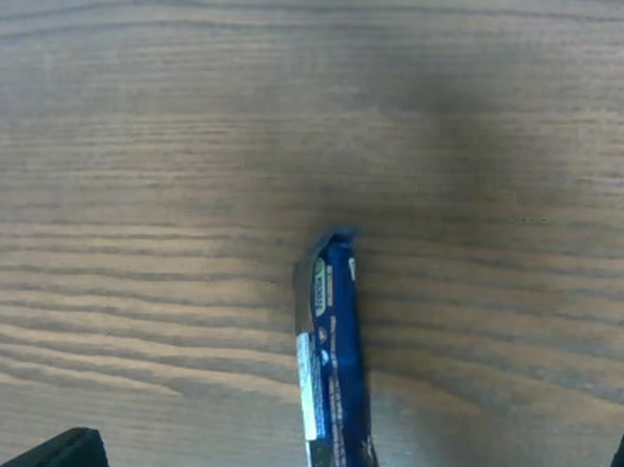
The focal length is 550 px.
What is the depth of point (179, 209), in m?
0.274
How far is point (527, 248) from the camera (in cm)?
24.6
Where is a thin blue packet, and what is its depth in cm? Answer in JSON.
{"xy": [339, 449], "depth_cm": 20.8}
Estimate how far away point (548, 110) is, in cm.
26.1
